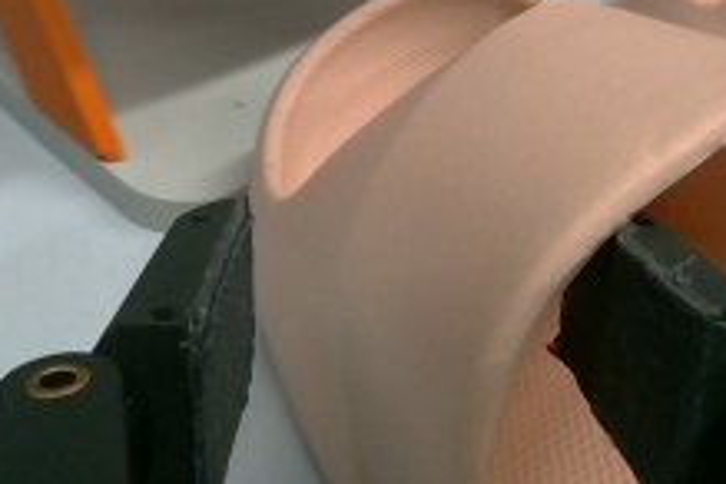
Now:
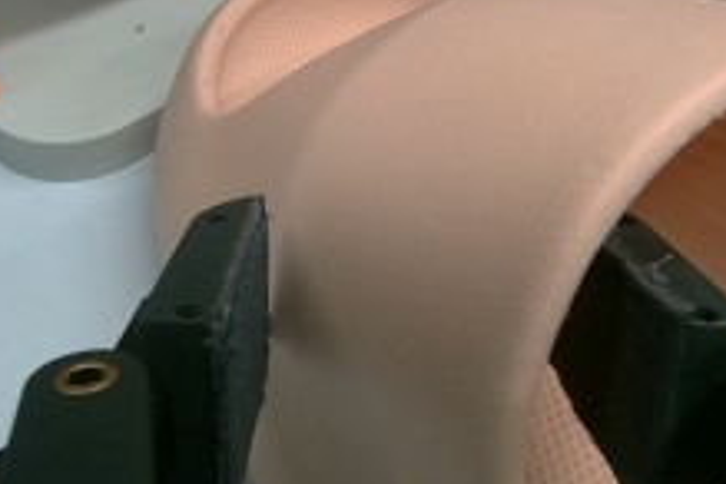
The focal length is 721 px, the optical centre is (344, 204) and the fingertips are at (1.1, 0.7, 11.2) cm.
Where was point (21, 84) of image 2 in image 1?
[142, 149]
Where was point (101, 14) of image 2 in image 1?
[205, 90]
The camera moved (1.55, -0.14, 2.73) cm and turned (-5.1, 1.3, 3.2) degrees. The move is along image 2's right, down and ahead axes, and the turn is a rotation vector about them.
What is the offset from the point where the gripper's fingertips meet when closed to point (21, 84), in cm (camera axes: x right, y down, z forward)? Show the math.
Match in image 1: (142, 149)
Lens distortion: small
With the camera's turn undone = (142, 149) rotated by (5.1, -1.3, -3.2) degrees = (117, 95)
Disparity in x = 117 - 21 = 96 px
Pixels from centre = 117 - 344 = -227 px
Depth = (focal length × move right - pixels from centre × move ahead) / disparity = (721 × 1.55 - (-227) × 2.73) / 96 = (1117.55 - (-619.71)) / 96 = 1737.26 / 96 = 18.1 cm
Right of the camera = (x - centre x) × depth / focal length = (21 - 344) × 18.1 / 721 = -8.1 cm
Down from the camera = (y - centre y) × depth / focal length = (84 - 204) × 18.1 / 721 = -3.0 cm
From the fingertips = (right, down, depth) - fingertips = (-8.1, -3.0, 18.1) - (1.1, 0.7, 11.2) = (-9.2, -3.7, 6.9) cm
Between the fingers? no
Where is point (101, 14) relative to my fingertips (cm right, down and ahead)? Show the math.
Match in image 1: (205, 90)
Lens distortion: small
With the camera's turn undone = (205, 90) rotated by (5.1, -1.3, -3.2) degrees = (177, 31)
Disparity in x = 177 - 101 = 76 px
Pixels from centre = 177 - 344 = -167 px
Depth = (focal length × move right - pixels from centre × move ahead) / disparity = (721 × 1.55 - (-167) × 2.73) / 76 = (1117.55 - (-455.91)) / 76 = 1573.46 / 76 = 20.7 cm
Right of the camera = (x - centre x) × depth / focal length = (101 - 344) × 20.7 / 721 = -7.0 cm
Down from the camera = (y - centre y) × depth / focal length = (14 - 204) × 20.7 / 721 = -5.5 cm
From the fingertips = (right, down, depth) - fingertips = (-7.0, -5.5, 20.7) - (1.1, 0.7, 11.2) = (-8.1, -6.2, 9.5) cm
Between the fingers? no
